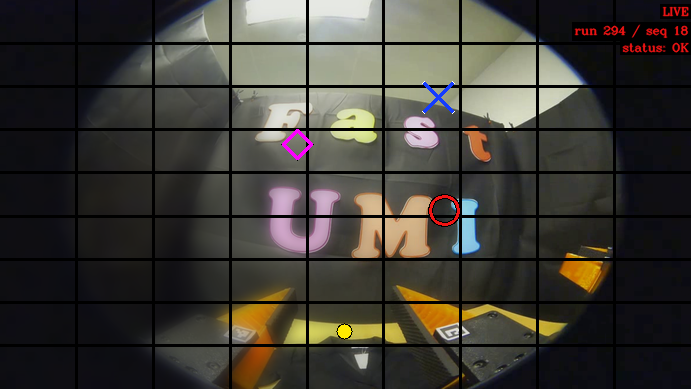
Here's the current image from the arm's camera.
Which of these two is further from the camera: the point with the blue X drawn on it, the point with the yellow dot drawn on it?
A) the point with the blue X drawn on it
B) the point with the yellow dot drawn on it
A)
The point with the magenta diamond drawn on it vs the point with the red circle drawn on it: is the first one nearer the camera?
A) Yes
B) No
B)
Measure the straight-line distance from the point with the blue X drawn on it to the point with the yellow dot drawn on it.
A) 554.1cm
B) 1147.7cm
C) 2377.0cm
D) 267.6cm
D)
